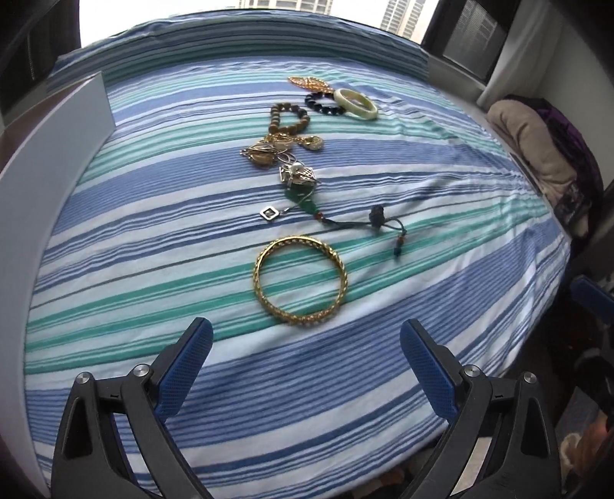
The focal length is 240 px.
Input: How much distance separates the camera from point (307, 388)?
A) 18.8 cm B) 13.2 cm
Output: B) 13.2 cm
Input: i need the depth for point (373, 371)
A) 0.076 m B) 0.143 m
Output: B) 0.143 m
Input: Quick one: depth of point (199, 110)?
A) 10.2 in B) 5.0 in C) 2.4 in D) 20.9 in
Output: A) 10.2 in
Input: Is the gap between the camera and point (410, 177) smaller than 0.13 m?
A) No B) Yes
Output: A) No
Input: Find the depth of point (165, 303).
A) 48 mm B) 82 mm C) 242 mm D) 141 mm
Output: D) 141 mm
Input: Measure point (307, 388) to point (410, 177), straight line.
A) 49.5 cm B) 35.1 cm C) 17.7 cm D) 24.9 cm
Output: D) 24.9 cm
